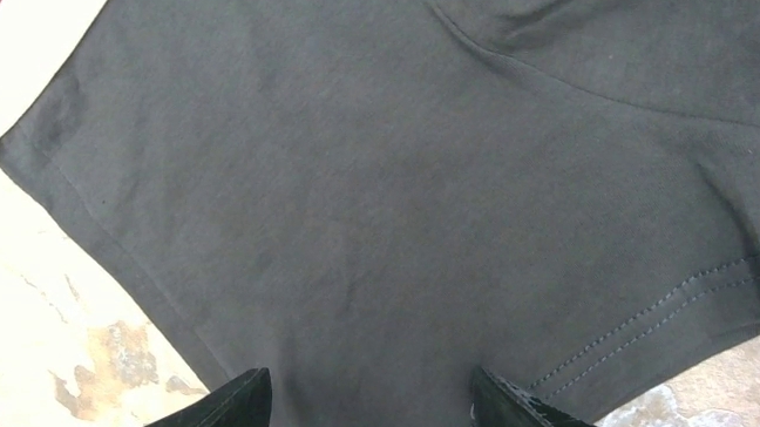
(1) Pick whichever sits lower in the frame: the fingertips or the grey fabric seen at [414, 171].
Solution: The fingertips
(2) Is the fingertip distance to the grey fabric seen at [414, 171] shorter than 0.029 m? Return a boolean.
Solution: False
